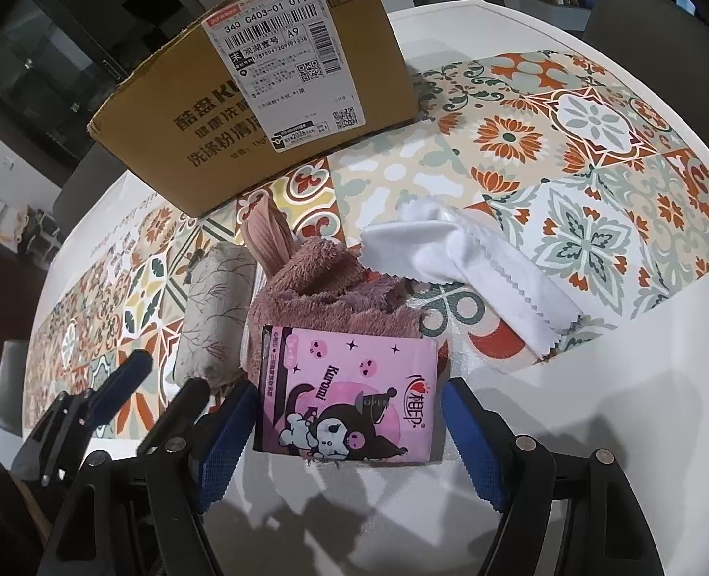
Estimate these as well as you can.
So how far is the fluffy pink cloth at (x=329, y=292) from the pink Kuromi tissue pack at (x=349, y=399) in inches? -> 2.3 inches
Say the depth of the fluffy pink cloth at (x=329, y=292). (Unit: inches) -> 5.8 inches
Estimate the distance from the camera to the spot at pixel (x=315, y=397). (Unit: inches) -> 4.2 inches
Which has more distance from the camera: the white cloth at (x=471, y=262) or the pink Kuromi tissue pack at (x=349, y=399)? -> the white cloth
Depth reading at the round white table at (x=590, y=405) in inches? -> 4.0 inches
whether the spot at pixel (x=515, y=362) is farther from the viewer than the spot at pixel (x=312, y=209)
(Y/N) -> N
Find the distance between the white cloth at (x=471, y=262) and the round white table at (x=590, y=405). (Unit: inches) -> 3.7 inches
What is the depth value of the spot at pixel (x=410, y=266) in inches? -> 6.0 inches
